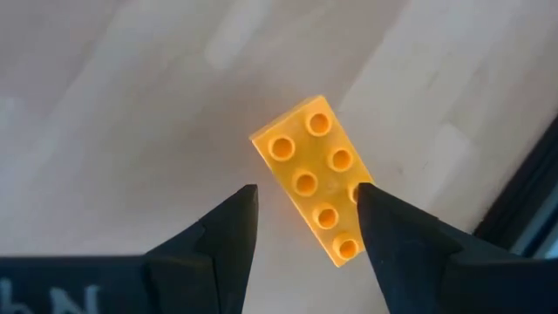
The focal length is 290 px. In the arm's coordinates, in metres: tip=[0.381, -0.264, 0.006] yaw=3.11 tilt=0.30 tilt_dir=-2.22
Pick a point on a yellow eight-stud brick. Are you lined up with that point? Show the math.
Yellow eight-stud brick: pixel (317, 177)
Spot straight below the gripper: (306, 204)
Error right in the image ≈ 0.005 m
Error up in the image ≈ 0.010 m
Image right, in the arm's axes = (cos(yaw), sin(yaw)) = (cos(3.11), sin(3.11)) = (-1.000, 0.032)
Image up, in the arm's axes = (-sin(yaw), cos(yaw)) = (-0.032, -1.000)
Move = error right × image right + error up × image up = 0.005 × (-1.000, 0.032) + 0.010 × (-0.032, -1.000) = (-0.005, -0.010) m
Goal = tip + move = (0.381, -0.264) + (-0.005, -0.010) = (0.376, -0.274) m
Distance to move = √((-0.005)² + (-0.010)²) = 0.011 m
Lined up (within 0.02 m)? 0.011 < 0.02, so yes
